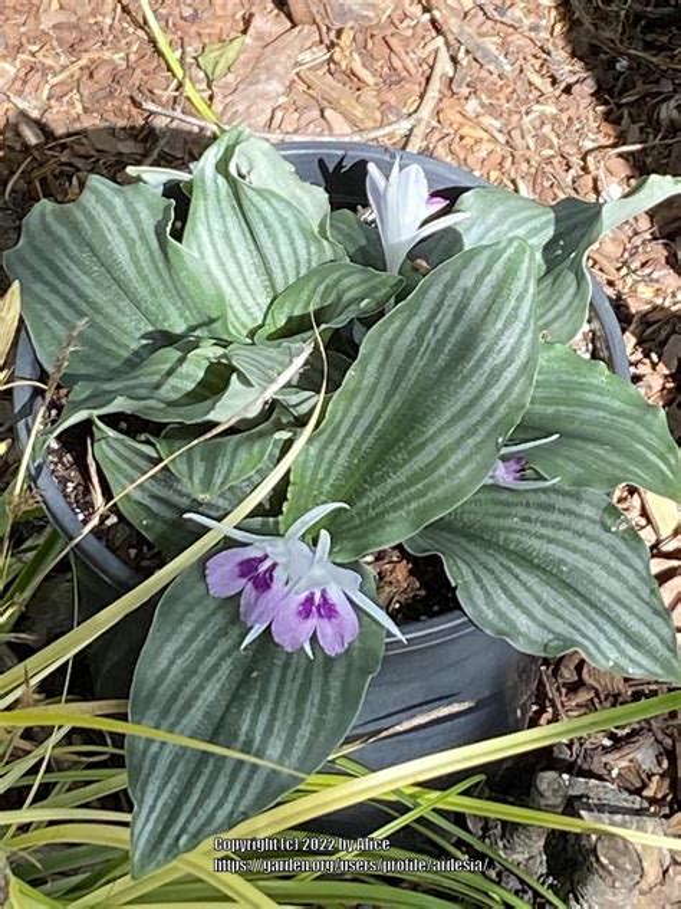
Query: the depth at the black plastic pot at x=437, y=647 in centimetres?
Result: The depth is 87.2 centimeters.
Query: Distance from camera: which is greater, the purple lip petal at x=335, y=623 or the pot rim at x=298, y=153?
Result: The pot rim is the more distant one.
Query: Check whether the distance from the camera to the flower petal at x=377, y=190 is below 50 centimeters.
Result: No.
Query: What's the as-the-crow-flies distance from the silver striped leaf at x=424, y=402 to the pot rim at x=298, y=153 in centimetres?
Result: That's roughly 18.8 centimeters.
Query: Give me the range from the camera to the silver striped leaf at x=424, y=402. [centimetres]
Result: It's about 84.4 centimeters away.
